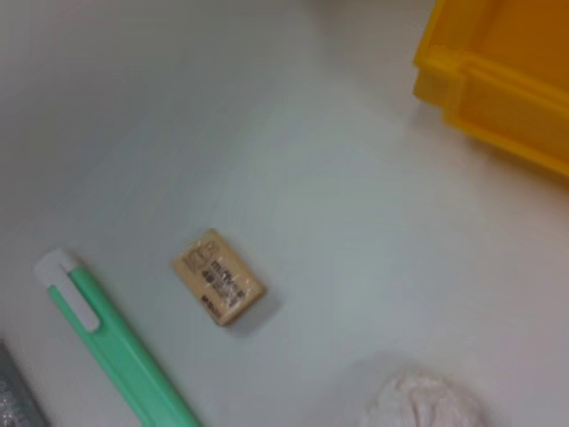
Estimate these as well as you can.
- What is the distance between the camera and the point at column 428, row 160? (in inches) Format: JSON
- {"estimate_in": 8.5}
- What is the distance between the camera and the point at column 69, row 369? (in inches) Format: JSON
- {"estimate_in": 8.2}
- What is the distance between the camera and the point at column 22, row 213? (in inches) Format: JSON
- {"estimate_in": 8.8}
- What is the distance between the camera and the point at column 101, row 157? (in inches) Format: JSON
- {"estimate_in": 9.0}
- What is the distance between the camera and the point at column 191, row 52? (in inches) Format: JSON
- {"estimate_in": 9.4}
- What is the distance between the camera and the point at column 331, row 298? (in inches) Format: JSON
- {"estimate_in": 8.1}
